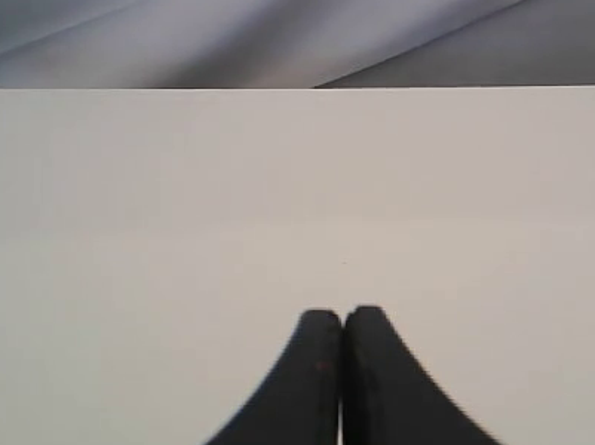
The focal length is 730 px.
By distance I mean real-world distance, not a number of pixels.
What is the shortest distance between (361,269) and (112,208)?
0.188 meters

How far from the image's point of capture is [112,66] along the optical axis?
3.078 feet

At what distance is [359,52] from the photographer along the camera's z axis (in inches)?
36.29

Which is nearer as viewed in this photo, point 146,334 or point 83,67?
point 146,334

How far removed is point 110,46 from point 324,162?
47.6 centimetres

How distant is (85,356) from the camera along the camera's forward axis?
394 mm

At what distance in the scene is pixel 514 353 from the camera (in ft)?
1.237

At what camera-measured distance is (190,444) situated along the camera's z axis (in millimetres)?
342

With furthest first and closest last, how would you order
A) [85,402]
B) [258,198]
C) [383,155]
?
[383,155], [258,198], [85,402]

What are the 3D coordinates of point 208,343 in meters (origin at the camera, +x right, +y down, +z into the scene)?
(-0.047, 0.065, 0.397)

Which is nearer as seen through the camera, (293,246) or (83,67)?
(293,246)

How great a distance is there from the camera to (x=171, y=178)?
0.551 metres

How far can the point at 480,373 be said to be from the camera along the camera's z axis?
36.7 centimetres

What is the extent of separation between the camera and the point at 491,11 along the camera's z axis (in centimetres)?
88.7

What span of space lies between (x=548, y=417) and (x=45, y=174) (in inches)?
15.77

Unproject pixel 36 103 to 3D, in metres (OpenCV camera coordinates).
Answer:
(-0.238, -0.109, 0.680)

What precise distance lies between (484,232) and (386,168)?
106 millimetres

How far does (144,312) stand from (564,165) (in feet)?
1.059

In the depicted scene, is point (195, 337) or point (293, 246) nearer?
point (195, 337)

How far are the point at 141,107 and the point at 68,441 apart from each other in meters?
0.377

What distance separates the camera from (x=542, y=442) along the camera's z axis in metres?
0.330

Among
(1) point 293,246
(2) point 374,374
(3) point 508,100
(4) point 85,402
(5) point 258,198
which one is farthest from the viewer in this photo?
(3) point 508,100

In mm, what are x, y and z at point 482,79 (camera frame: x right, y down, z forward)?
(243, -188, 942)
